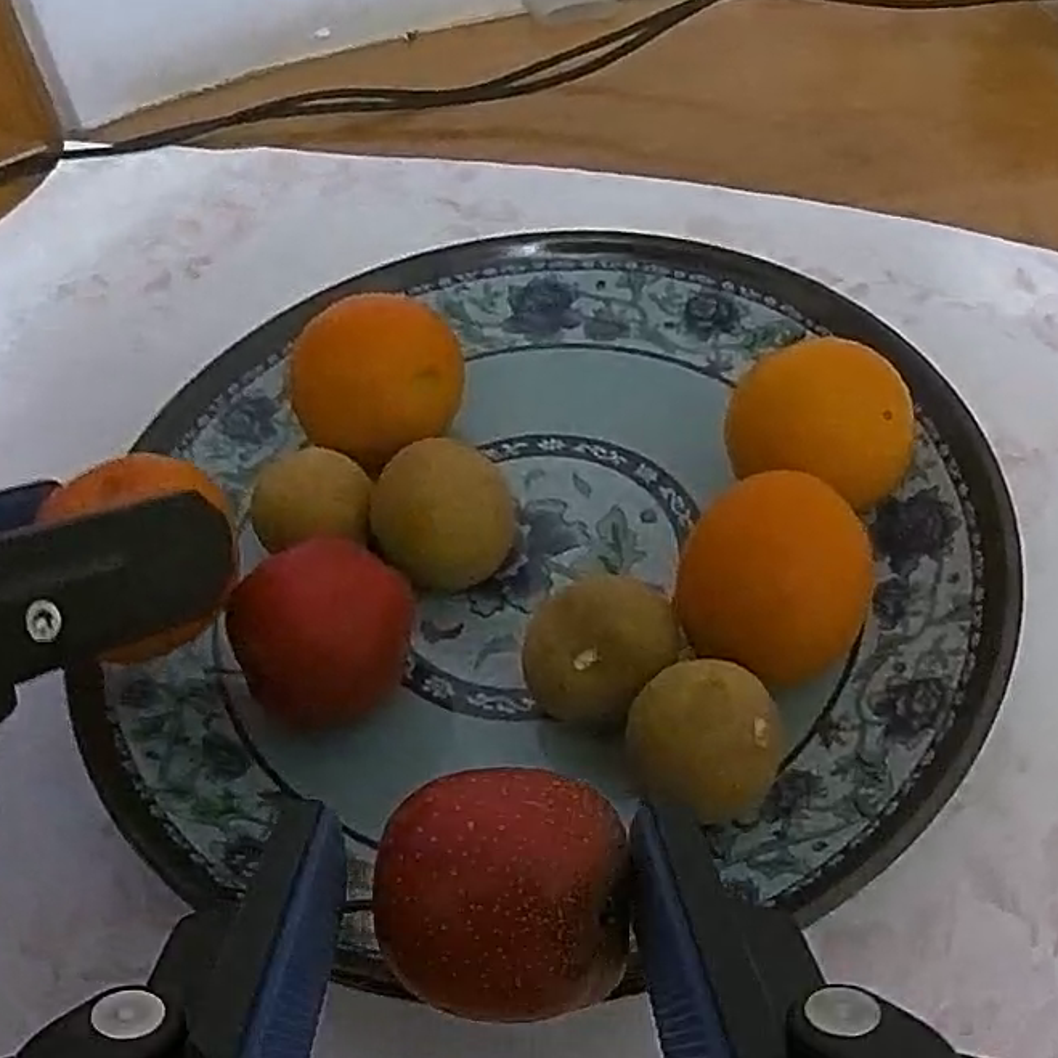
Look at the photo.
Question: Toward the red apple @ column 493, row 867: does the blue patterned plate @ column 610, row 345 go closer to the camera or farther from the camera?
Answer: Closer

Question: In comparison to the orange @ column 824, row 403, how is the red apple @ column 493, row 867 placed relative to the camera: closer or farther?
Answer: Closer

Question: Pretend the robot grabs the orange @ column 824, row 403 and brings it to the red apple @ column 493, row 867. Does the gripper carry it left or right in the frame?
Answer: Left

Question: If the robot picked up the blue patterned plate @ column 610, row 345, which way would it have to carry it in the image to reach the red apple @ column 493, row 867, down or up?
Answer: Down

Question: Is the red apple @ column 493, row 867 skinnier than 4.8 centimetres? True or false?
Answer: True

Question: In this photo, would you say the red apple @ column 493, row 867 is down or up from the orange @ column 824, row 403?
Answer: Down

